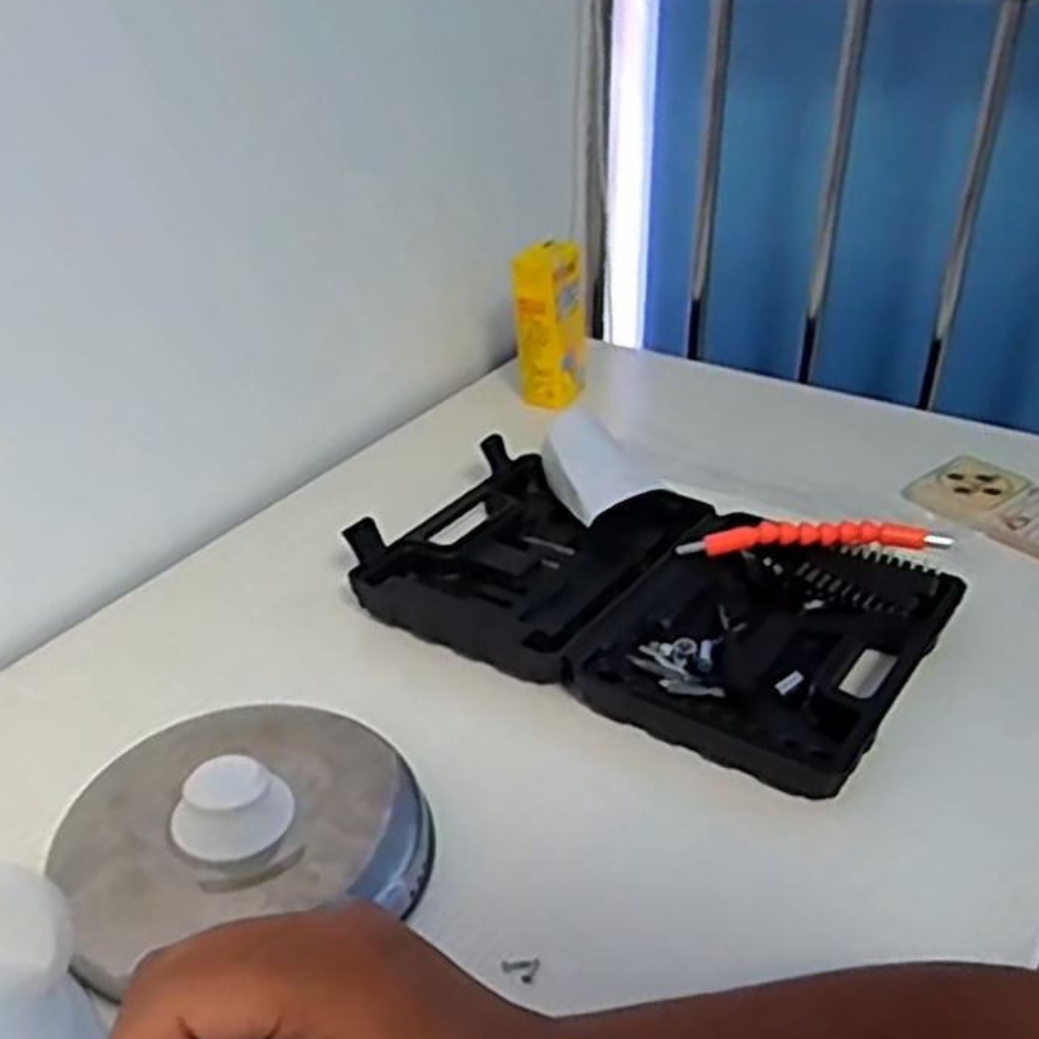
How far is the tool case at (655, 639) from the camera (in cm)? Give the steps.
Endpoints: (356, 522), (895, 702)
Actual size ≈ 36.1 cm
Size in pixels = √((895 - 356)² + (702 - 522)²) = 568 px
Focal length ≈ 1060 px
Distance = focal length · actual size / size in pixels = 1060 · 36.1 / 568 = 67.4 cm
